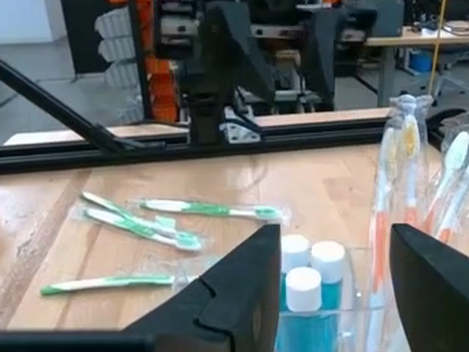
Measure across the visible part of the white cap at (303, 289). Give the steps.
True size ≈ 2.7 cm
Endpoints: (303, 267), (303, 311)
Size in pixels = 311 - 267 = 44 px
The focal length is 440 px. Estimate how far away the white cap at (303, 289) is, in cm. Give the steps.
Distance = focal length · true size / size in pixels = 440 · 2.7 / 44 = 27.0 cm
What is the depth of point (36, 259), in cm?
45.7
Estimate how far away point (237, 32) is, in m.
0.313
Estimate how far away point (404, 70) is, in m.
3.894
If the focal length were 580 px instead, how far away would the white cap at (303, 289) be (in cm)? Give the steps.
Distance = focal length · true size / size in pixels = 580 · 2.7 / 44 = 35.6 cm
